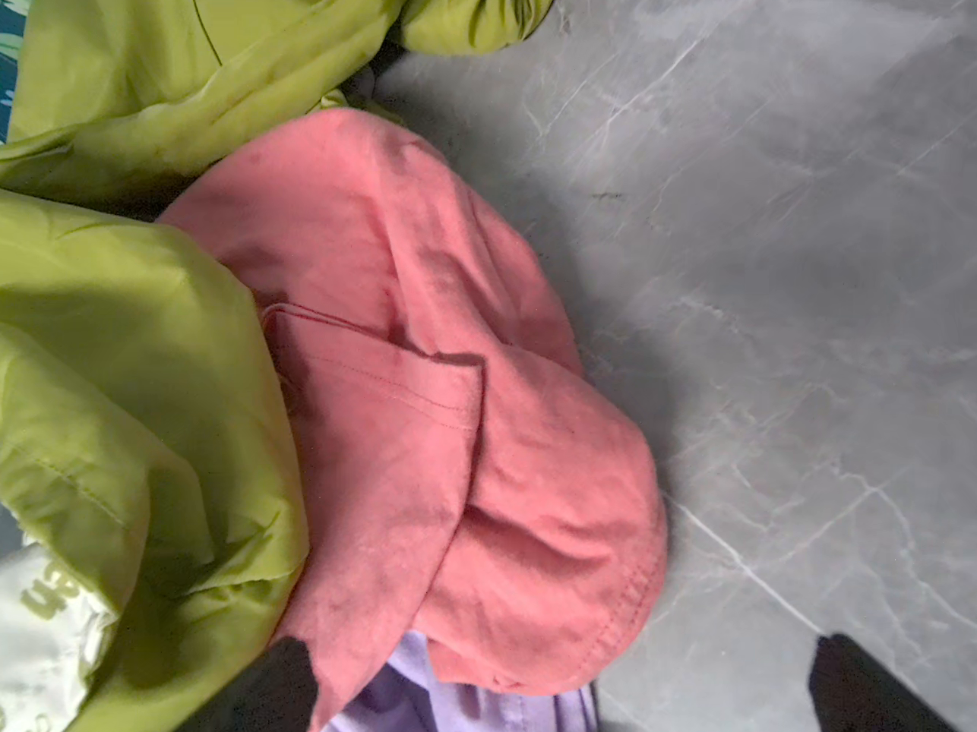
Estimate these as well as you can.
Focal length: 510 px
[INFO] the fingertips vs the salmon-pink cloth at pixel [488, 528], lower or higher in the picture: lower
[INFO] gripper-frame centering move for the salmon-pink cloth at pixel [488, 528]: left by 0.02 metres, then down by 0.05 metres
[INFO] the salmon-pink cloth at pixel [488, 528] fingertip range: 0.10 metres
